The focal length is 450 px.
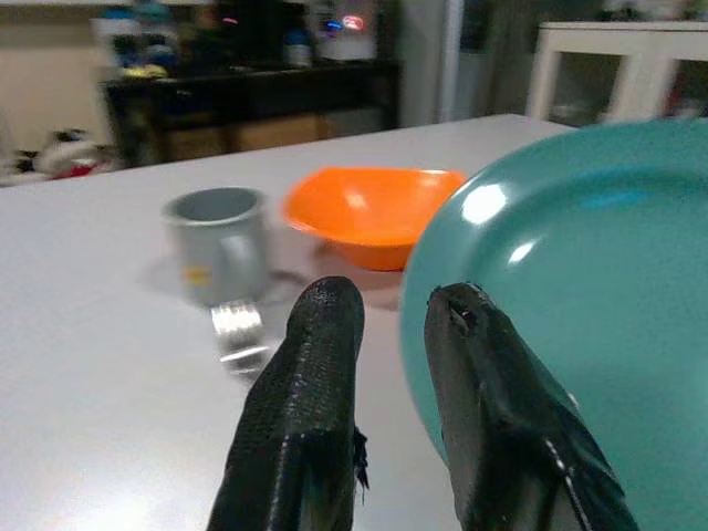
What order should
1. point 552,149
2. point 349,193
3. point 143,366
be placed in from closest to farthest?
point 552,149, point 143,366, point 349,193

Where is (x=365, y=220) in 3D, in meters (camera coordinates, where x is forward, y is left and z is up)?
(0.465, -0.008, 0.048)

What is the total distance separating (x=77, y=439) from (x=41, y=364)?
85 millimetres

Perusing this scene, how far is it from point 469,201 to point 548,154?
44 mm

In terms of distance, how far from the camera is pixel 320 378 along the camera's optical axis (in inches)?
2.59

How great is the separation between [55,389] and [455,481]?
0.30 m

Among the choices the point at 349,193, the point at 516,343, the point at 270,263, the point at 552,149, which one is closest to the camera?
the point at 516,343

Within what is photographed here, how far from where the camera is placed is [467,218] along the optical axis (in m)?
0.20

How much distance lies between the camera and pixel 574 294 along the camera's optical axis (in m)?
0.19

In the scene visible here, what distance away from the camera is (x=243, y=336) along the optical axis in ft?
1.01

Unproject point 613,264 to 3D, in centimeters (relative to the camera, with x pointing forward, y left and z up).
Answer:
(18.8, -10.7, 0.1)

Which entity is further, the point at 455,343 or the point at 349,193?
the point at 349,193

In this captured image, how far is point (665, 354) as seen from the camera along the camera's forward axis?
160 millimetres

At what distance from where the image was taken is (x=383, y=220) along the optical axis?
0.46 m

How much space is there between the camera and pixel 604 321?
0.18 m

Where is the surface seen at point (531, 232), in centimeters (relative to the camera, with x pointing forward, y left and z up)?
(20.6, -8.0, 1.6)

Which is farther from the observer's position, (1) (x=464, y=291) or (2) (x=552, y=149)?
(2) (x=552, y=149)

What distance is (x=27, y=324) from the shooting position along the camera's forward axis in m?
0.35

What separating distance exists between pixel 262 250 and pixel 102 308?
0.14m

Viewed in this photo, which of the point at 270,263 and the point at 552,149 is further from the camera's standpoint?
the point at 270,263

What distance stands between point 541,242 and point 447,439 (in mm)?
147

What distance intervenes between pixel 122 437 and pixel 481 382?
9.98 inches

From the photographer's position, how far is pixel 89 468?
236mm
